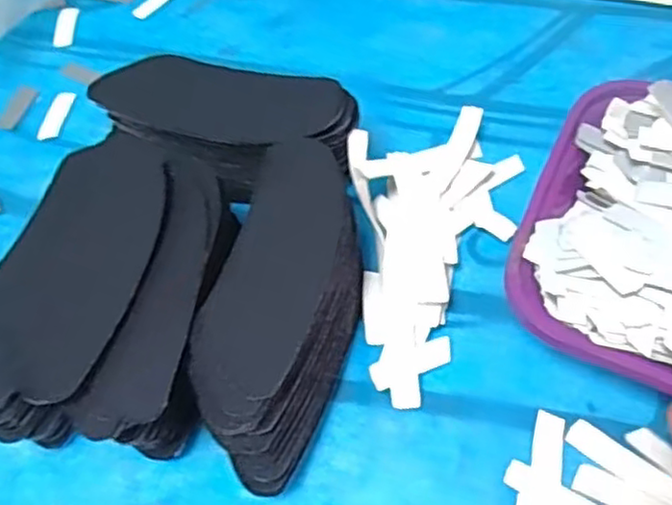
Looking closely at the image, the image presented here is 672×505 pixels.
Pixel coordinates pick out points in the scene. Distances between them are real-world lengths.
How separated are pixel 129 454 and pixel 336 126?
0.201m

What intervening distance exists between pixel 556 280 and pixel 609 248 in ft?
0.101

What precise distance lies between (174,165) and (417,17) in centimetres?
24.5

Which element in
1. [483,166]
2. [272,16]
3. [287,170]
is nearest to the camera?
[287,170]

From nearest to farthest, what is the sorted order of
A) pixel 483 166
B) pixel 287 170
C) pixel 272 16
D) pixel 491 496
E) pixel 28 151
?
1. pixel 491 496
2. pixel 287 170
3. pixel 483 166
4. pixel 28 151
5. pixel 272 16

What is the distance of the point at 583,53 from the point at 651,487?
0.989 feet

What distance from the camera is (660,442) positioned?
0.318 meters

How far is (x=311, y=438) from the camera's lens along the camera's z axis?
0.350 meters

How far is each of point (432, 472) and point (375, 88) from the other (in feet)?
0.886

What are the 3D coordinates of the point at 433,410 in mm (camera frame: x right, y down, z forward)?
(49, 79, 346)

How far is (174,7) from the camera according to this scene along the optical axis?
1.858 ft

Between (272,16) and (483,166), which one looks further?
(272,16)

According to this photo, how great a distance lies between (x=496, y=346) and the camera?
360mm

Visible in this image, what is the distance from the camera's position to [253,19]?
54.4 cm

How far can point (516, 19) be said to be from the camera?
503 mm

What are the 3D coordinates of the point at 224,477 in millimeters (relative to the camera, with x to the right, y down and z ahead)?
(-53, 107, 343)

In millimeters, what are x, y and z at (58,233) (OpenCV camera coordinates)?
(-144, -11, 373)

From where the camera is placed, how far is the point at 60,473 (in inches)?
14.10

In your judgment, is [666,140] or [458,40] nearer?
[666,140]

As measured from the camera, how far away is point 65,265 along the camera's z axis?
369 millimetres

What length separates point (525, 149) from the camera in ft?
1.428

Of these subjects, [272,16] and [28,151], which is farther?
[272,16]

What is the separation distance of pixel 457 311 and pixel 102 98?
0.783ft
